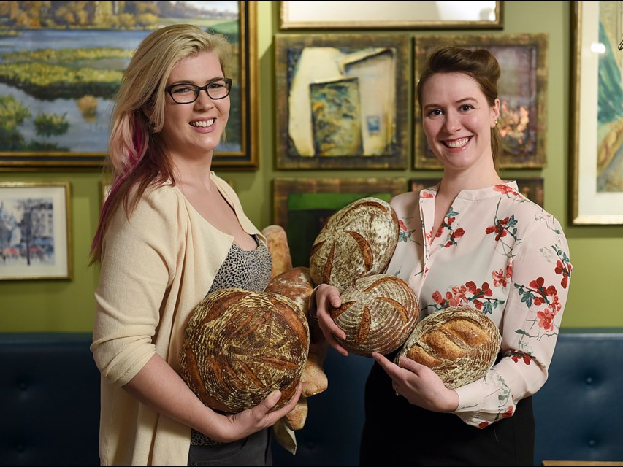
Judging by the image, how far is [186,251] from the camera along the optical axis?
116cm

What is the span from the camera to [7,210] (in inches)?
83.2

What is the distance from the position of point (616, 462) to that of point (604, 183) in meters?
0.98

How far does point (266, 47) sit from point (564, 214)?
1238mm

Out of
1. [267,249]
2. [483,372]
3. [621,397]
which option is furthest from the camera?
[621,397]

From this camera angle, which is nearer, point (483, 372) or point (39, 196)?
point (483, 372)

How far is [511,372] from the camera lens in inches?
45.4

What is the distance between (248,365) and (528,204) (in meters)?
0.70

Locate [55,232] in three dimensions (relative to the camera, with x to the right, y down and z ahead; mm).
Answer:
(-931, -4, 2122)

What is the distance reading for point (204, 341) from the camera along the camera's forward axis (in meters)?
1.06

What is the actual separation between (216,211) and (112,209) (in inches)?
9.4

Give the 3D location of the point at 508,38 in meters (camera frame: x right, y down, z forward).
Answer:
(0.69, -0.68, 2.02)

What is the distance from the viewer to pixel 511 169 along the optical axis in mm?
2075

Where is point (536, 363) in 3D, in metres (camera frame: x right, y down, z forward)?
(0.46, 0.26, 1.17)

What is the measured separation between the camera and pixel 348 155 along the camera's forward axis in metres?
2.08

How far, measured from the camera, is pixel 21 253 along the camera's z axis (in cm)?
212

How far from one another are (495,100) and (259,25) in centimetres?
104

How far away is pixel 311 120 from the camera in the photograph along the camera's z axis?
2.08m

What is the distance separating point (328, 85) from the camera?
6.79ft

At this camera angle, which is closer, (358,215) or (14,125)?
(358,215)

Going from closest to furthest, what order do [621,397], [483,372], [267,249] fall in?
[483,372] < [267,249] < [621,397]

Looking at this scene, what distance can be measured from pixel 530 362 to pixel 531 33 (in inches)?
52.6
